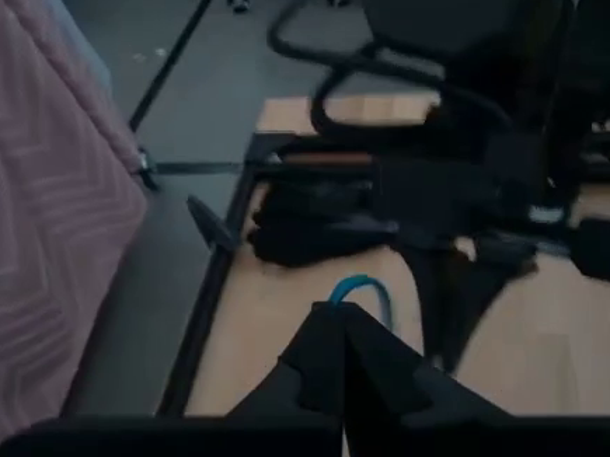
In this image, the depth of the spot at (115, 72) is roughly 236.9 centimeters.
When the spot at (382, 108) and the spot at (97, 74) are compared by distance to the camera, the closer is the spot at (382, 108).
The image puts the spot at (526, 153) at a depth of 21.1 centimeters.
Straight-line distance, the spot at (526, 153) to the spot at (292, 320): 30.7 centimeters.
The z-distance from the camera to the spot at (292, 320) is 46.4 centimeters.
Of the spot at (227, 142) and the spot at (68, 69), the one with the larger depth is the spot at (227, 142).
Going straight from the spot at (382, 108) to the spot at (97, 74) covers 85.9 centimeters.
